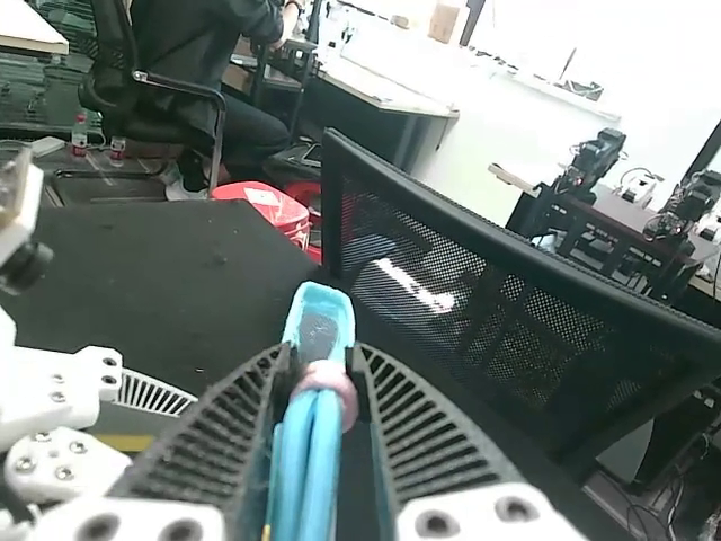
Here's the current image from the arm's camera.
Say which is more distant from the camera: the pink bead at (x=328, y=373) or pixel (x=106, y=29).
pixel (x=106, y=29)
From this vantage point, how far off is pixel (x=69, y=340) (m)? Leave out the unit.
0.440
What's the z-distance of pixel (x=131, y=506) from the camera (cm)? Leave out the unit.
7.6
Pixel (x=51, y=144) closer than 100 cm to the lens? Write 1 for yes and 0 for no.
0
